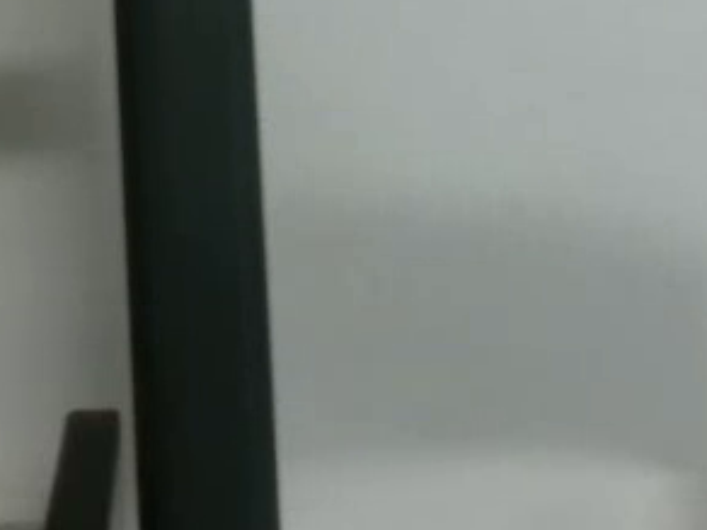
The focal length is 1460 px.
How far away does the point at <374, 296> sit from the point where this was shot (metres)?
0.228 metres
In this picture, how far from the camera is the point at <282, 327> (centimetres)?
22.8 centimetres
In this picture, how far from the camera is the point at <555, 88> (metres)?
0.229 metres
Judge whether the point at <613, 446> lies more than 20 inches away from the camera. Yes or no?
no
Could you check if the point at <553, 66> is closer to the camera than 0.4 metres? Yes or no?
yes
